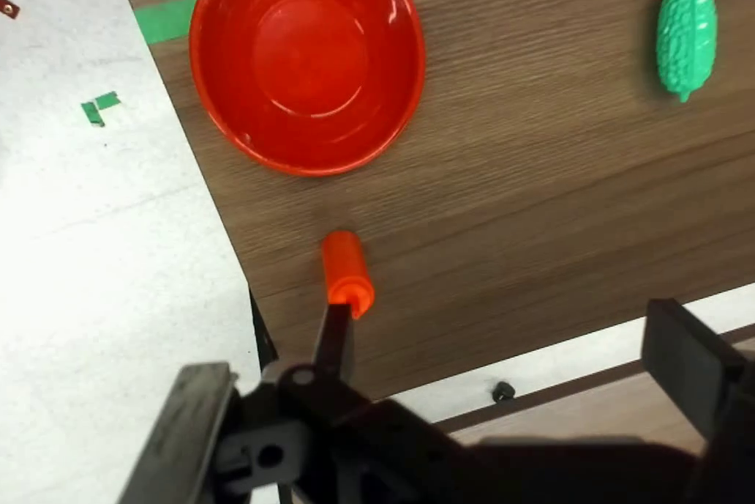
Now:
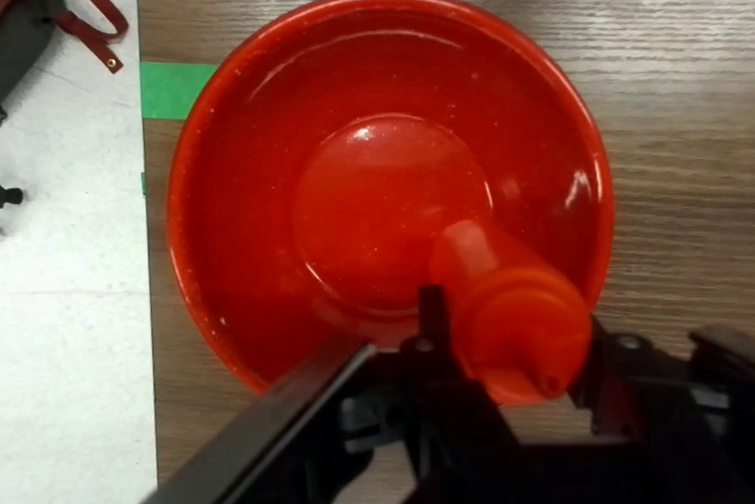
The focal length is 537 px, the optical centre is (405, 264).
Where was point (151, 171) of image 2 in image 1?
[163, 74]
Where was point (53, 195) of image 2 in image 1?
[13, 149]
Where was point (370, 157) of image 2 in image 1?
[286, 26]
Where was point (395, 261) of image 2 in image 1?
[321, 84]
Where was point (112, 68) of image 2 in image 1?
[10, 14]
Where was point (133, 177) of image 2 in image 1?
[75, 110]
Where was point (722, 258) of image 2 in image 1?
[500, 26]
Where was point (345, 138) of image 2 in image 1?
[269, 19]
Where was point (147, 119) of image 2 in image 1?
[151, 46]
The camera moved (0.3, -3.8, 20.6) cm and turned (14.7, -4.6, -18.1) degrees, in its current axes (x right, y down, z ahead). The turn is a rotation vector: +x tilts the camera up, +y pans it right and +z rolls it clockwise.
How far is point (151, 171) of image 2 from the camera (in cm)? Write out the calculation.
Same point in image 1: (163, 74)
Lens distortion: small
Without the rotation = (163, 74) rotated by (-14.7, 4.6, 18.1) degrees = (270, 168)
Disparity in x = 270 - 151 = 119 px
Pixels from centre = 270 - 405 = -135 px
Depth = (focal length * move right - pixels from centre * move ahead) / disparity = (537 * 0.3 - (-135) * 20.6) / 119 = (161.1 - (-2781)) / 119 = 2942.1 / 119 = 24.7 cm
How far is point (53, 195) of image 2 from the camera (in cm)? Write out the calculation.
Same point in image 1: (13, 149)
Lens distortion: small
Without the rotation = (13, 149) rotated by (-14.7, 4.6, 18.1) degrees = (119, 190)
Disparity in x = 119 - 53 = 66 px
Pixels from centre = 119 - 405 = -286 px
Depth = (focal length * move right - pixels from centre * move ahead) / disparity = (537 * 0.3 - (-286) * 20.6) / 66 = (161.1 - (-5891.6)) / 66 = 6052.7 / 66 = 91.7 cm
